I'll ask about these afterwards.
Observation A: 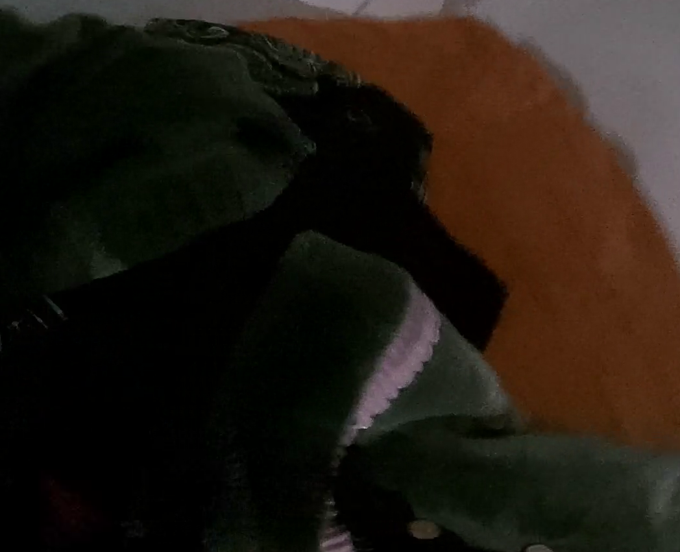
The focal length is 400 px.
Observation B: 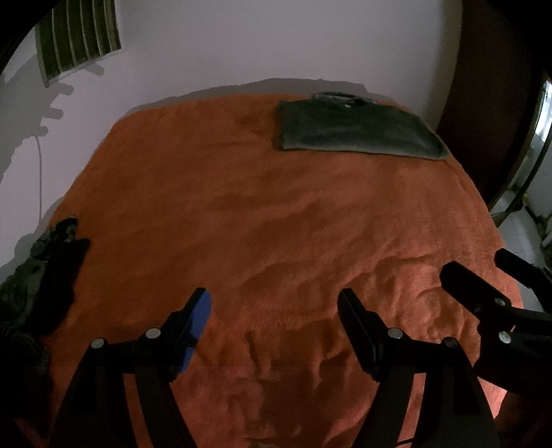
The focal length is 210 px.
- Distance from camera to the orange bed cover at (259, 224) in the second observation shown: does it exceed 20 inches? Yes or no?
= no
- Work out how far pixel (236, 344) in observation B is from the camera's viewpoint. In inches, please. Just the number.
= 11.0
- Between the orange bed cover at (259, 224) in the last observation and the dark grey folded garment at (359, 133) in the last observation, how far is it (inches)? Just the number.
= 15.9
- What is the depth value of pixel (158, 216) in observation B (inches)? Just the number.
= 16.7
